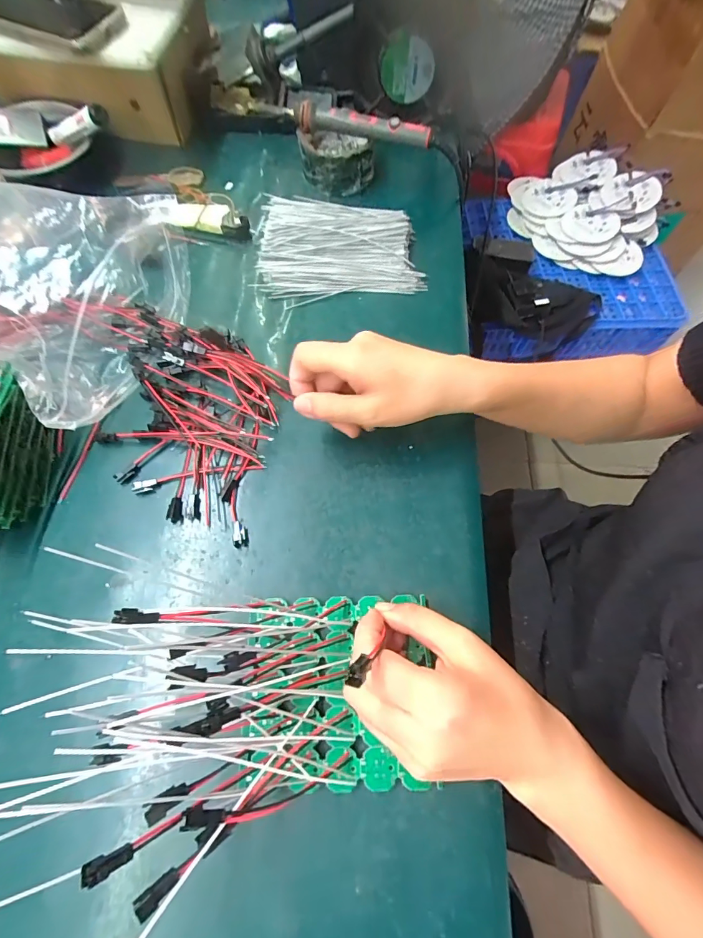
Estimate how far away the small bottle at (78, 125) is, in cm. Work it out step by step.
Opposite edges: (52, 144), (106, 111)
Real size ≈ 6.5 cm
Size in the image = √((106 − 52)² + (144 − 111)²) = 63 px
Focal length ≈ 400 px
Distance = focal length × real size / size in the image = 400 × 6.5 / 63 = 41.3 cm
